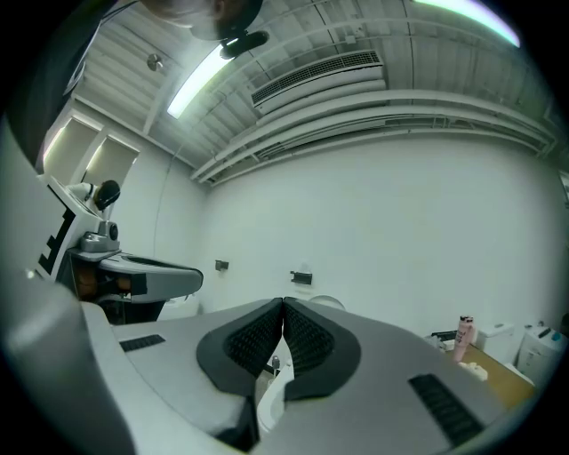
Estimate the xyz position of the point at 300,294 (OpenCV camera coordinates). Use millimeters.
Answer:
(147, 603, 1141)

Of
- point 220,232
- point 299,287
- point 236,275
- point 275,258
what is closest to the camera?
point 299,287

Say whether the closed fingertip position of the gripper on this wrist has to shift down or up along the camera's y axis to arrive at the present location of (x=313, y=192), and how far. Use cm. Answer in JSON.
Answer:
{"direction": "up", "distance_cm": 44.6}

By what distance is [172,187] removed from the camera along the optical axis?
2.136 meters

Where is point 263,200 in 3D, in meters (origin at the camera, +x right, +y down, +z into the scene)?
(-0.275, -0.381, 1.777)

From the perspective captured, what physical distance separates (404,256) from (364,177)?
81.4 centimetres

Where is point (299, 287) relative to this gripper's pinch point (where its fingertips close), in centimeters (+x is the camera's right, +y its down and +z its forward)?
(14.7, 49.1, 106.2)

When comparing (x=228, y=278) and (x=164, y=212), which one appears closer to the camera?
(x=228, y=278)

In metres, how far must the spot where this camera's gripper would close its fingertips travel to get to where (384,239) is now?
1.156

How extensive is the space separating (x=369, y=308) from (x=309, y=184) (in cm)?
133.2

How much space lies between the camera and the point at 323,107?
3.340 feet

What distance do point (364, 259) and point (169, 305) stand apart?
2246mm

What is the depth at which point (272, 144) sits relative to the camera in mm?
1578

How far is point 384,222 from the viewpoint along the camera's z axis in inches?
37.79

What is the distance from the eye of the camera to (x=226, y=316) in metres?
0.069

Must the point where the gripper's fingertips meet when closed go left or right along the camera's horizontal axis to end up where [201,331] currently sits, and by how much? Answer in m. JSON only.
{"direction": "left", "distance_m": 0.034}

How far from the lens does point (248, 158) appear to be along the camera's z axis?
225.1 centimetres

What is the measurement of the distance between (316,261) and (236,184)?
6.409 feet

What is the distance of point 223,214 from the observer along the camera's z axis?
220.5cm

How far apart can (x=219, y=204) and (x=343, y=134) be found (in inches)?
92.28

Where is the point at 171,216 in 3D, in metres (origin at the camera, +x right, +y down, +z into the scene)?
(-2.158, -0.232, 2.115)

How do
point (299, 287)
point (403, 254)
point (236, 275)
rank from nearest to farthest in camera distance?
point (403, 254) → point (299, 287) → point (236, 275)

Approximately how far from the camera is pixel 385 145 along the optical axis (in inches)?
44.13

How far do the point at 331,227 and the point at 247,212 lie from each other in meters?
1.191

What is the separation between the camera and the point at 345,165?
51.43 inches

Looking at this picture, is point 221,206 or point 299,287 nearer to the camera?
point 299,287

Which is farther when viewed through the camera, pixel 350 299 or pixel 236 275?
pixel 236 275
